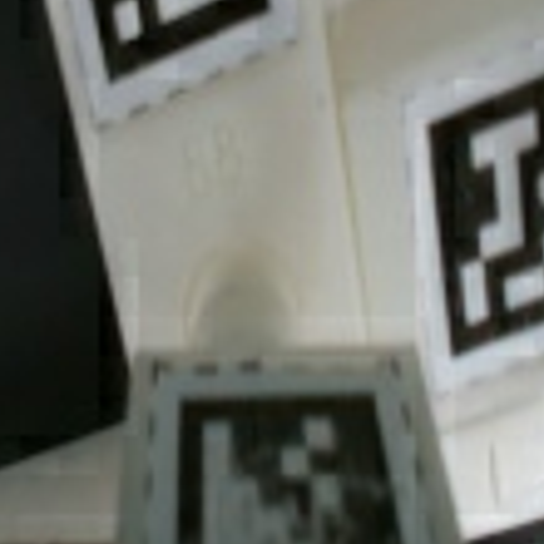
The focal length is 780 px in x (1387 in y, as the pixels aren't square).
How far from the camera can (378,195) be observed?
98mm

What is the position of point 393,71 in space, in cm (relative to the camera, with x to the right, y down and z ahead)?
(1.4, -1.3, 9.4)

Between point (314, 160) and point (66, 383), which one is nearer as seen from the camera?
point (314, 160)

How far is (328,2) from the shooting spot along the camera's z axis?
0.320 ft

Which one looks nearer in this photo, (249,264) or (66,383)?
(249,264)

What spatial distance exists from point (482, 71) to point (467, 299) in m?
0.018

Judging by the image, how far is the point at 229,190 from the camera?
3.79 inches

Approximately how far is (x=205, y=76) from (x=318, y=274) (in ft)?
0.069

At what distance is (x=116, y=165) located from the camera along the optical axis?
0.094 m

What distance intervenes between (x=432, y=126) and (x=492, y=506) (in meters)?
0.130

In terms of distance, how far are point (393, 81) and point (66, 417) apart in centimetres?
16.9

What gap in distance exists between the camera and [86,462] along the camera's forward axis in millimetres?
239

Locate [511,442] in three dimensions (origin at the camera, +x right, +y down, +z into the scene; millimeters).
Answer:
(61, 24, 205)

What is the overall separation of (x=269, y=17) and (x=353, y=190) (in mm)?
17

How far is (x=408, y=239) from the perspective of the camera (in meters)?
0.100

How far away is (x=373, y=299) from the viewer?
0.335 feet

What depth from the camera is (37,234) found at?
0.719 feet

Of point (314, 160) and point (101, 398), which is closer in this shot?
point (314, 160)

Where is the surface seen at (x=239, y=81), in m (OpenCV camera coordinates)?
(-0.004, -0.013, 0.092)

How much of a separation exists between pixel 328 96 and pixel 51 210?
0.142 meters

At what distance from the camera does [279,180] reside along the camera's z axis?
96mm
